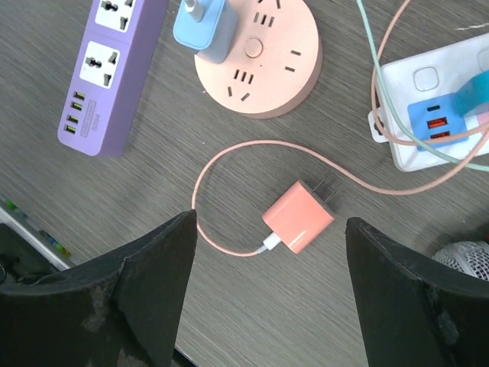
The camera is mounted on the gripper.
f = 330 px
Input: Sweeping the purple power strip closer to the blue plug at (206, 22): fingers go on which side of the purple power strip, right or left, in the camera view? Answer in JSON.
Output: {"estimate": "left"}
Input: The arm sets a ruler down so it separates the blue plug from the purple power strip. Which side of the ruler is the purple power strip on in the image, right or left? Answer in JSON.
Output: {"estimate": "left"}
